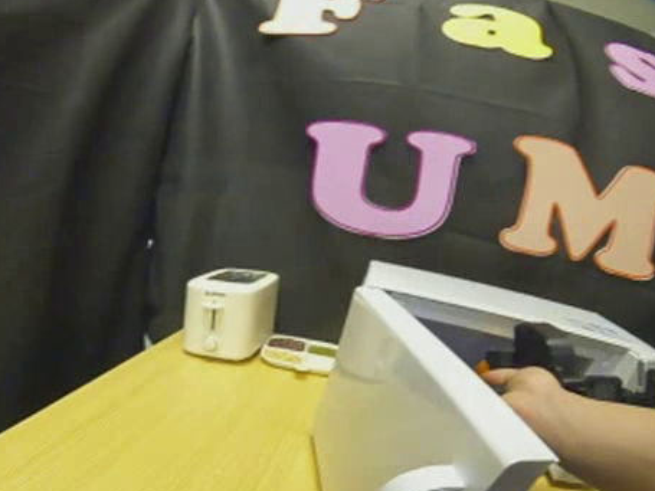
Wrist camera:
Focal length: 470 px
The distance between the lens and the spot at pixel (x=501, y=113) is 0.839 m.
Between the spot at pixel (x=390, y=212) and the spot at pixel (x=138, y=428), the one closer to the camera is the spot at pixel (x=138, y=428).
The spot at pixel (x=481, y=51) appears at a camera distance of 0.828 m.
